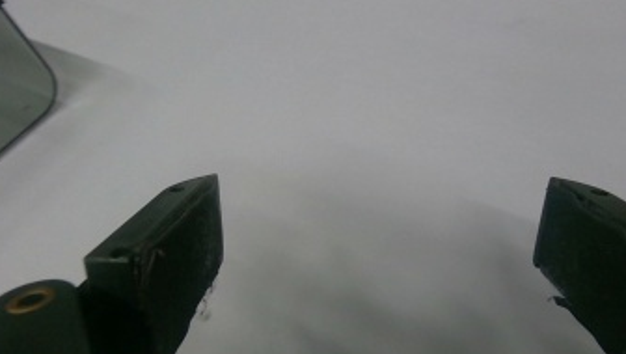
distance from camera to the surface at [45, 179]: 0.166 m
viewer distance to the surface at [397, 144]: 0.157 m
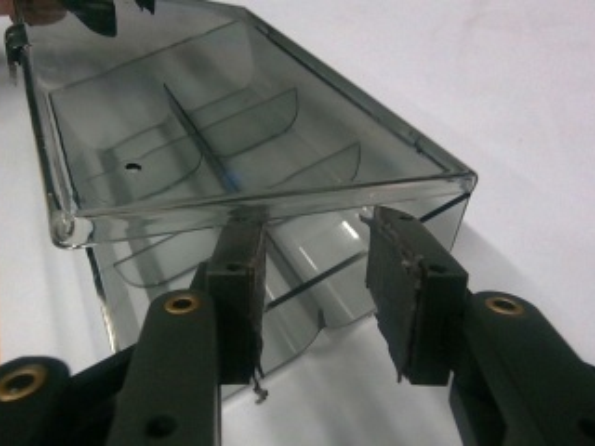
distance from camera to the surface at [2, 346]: 0.169 m
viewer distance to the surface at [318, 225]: 0.190 m
